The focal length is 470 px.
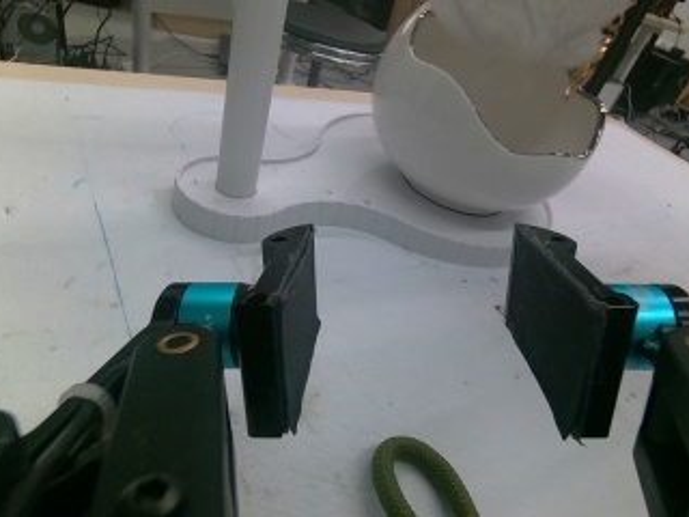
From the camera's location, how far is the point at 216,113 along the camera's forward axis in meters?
0.333

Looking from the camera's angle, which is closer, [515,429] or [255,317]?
[255,317]

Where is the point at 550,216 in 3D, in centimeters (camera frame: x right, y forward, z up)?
(14.3, 31.5, 2.9)

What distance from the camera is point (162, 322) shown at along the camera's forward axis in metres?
0.081

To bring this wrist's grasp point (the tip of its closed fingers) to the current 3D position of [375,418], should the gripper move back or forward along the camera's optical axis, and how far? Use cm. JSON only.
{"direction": "forward", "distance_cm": 6.0}

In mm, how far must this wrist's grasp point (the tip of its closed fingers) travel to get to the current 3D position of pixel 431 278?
138

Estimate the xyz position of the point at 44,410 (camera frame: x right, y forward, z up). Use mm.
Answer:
(-91, 146, -46)

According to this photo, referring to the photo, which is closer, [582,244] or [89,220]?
[89,220]

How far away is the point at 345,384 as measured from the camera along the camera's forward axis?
181 millimetres

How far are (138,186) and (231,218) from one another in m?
0.059

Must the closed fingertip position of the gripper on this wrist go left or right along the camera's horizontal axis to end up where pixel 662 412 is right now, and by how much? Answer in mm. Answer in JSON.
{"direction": "right", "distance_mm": 33}

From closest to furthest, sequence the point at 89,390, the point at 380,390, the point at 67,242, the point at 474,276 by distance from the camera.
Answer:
the point at 89,390, the point at 380,390, the point at 67,242, the point at 474,276

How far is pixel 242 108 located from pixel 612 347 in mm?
183

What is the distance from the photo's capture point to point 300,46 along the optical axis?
1058 mm

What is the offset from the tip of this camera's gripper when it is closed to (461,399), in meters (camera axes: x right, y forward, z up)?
(0.032, 0.076, -0.050)

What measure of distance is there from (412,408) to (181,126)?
0.756 ft

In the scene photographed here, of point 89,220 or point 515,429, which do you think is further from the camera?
point 89,220

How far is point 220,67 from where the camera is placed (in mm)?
2094

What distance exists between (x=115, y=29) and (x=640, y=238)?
88.54 inches

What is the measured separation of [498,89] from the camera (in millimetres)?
265

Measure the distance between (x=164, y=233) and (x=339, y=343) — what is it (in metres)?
0.097

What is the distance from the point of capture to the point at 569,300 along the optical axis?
83 millimetres

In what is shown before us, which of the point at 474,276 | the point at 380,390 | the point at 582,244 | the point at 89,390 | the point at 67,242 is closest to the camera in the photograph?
the point at 89,390

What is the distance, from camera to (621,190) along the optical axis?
433mm

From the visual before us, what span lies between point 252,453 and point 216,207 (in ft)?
0.387

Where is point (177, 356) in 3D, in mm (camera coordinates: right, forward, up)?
(-24, 68, -14)

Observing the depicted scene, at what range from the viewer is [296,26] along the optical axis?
3.414ft
